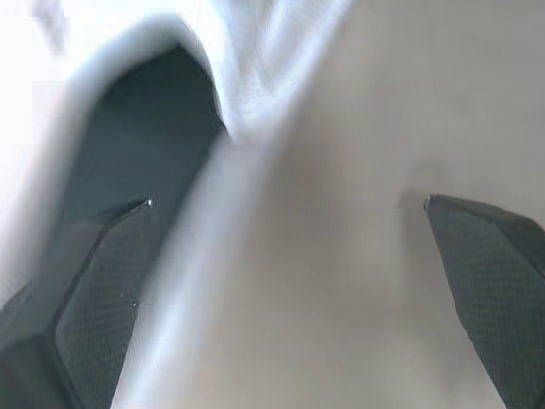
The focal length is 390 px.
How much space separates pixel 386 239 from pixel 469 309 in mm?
40

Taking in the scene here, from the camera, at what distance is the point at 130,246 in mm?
81

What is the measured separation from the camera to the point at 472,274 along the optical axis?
84mm

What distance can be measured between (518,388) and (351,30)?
11.9cm

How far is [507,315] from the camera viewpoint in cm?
7.3

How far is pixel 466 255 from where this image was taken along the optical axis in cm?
8.6

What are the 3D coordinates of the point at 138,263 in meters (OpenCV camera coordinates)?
(-0.030, 0.013, 0.087)

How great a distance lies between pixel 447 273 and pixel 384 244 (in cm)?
2.9

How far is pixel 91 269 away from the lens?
0.064m

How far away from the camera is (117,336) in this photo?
0.074 metres

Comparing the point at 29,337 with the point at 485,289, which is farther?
the point at 485,289

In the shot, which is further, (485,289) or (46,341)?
(485,289)

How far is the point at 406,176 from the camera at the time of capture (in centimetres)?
12.6

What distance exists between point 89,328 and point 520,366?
0.240ft

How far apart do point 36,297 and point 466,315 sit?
84mm

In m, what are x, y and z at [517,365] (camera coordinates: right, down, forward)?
(0.043, 0.028, 0.070)

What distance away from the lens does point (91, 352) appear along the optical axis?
64 millimetres

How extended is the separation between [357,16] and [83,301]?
0.130 meters

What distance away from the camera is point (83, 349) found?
6.2 centimetres

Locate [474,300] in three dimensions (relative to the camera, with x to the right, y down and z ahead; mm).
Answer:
(42, 20, 84)
